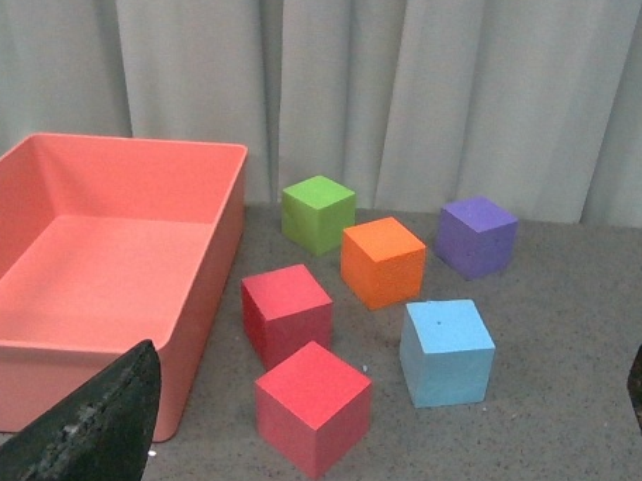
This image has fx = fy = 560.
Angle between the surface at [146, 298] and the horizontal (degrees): 1 degree
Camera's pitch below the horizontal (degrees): 32 degrees
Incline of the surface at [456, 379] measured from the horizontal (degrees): 89 degrees
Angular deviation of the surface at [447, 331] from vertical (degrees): 89 degrees
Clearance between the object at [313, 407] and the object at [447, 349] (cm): 4.8 cm
